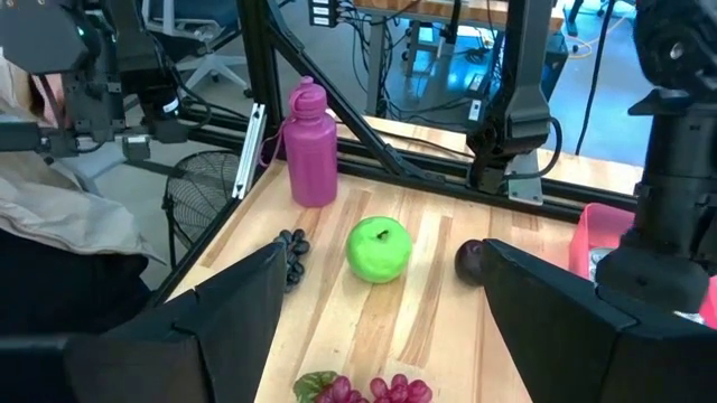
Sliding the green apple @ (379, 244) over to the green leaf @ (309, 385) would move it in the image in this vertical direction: down.
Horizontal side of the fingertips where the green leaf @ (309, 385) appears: left
